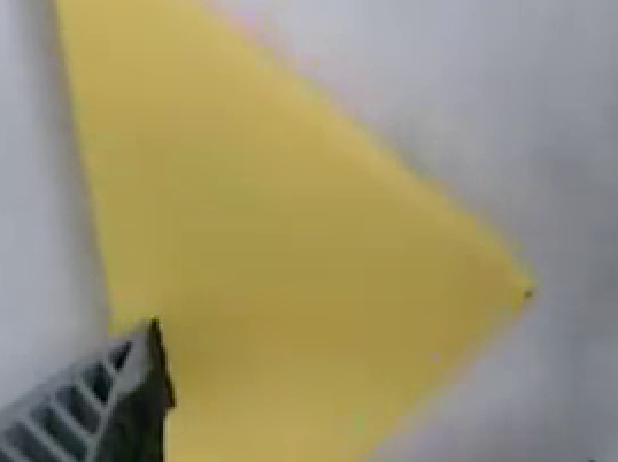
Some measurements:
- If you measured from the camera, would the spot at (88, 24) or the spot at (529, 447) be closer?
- The spot at (88, 24).
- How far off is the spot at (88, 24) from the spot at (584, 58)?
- 0.055 metres.
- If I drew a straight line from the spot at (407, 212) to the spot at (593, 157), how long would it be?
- 0.022 metres.
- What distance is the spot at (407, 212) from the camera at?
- 0.125 metres.
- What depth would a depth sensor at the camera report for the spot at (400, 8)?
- 0.114 metres.
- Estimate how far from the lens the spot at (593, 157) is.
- 0.124 metres.
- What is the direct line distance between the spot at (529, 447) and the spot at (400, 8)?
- 0.062 metres.
